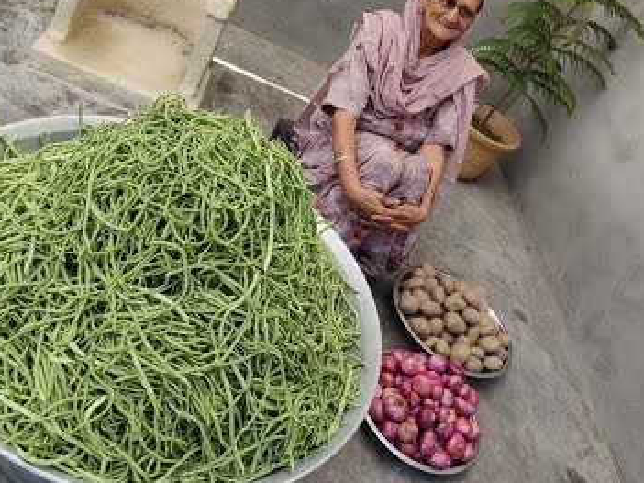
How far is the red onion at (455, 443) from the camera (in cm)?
240.6
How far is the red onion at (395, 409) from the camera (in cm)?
244.5
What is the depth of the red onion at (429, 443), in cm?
240.0
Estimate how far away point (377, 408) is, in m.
2.451
